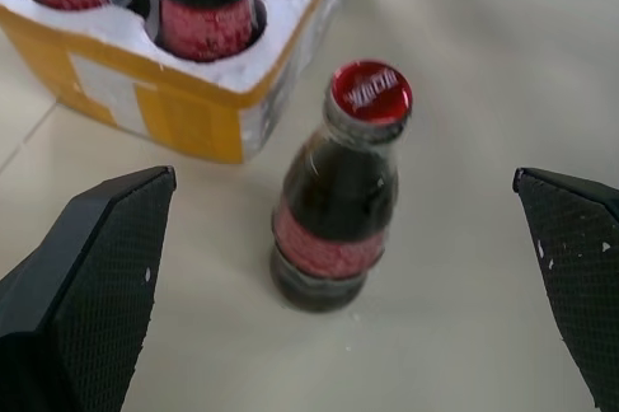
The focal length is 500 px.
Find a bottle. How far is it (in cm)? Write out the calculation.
Position in the image: (340, 188)
Endpoints: (290, 166), (396, 200)
Span in pixels = sqrt((396 - 290)^2 + (200 - 166)^2) = 111 px
True span: about 4.4 cm
Depth = focal length * true span / span in pixels = 500 * 4.4 / 111 = 19.8 cm
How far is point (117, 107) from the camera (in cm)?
29.6
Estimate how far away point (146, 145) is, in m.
0.319
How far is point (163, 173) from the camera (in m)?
0.097
